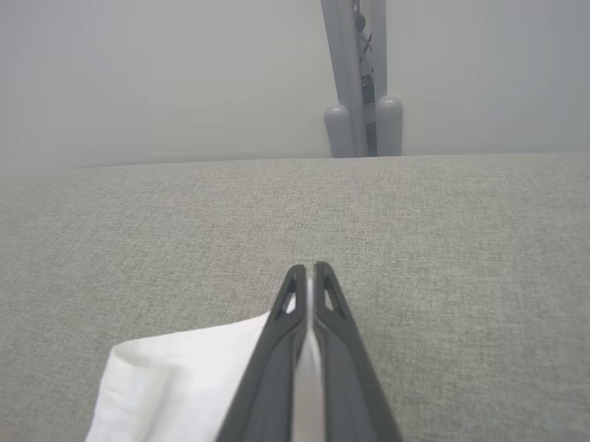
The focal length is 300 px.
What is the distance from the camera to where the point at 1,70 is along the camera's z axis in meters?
0.511

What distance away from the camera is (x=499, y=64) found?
1.164ft

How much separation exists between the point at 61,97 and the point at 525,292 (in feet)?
2.307

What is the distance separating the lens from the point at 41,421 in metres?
0.144

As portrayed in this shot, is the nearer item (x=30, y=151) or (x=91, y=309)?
(x=91, y=309)

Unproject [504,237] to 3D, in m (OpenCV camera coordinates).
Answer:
(0.116, 0.009, 0.163)

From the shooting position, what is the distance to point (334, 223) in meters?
0.191

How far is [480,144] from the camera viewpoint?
45.4 cm

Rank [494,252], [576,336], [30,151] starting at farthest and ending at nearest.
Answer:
1. [30,151]
2. [494,252]
3. [576,336]

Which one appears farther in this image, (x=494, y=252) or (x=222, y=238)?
(x=222, y=238)

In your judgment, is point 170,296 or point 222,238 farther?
point 222,238

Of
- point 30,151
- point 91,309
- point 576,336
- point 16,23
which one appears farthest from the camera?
point 30,151

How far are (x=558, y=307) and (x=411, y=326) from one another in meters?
0.068

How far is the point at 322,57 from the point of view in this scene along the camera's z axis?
1.308 feet

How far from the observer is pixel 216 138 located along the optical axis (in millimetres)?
551

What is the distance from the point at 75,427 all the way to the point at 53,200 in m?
0.209

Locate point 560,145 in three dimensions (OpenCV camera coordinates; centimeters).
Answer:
(38.6, -11.0, 41.9)

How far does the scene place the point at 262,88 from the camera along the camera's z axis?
45.1cm

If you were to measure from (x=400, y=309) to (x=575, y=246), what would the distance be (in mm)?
101

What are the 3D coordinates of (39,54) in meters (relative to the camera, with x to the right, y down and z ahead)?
(-0.400, -0.261, 0.471)

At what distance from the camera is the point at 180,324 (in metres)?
0.163

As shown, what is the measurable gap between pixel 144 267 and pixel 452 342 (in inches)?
7.00

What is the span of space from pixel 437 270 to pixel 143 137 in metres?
0.588
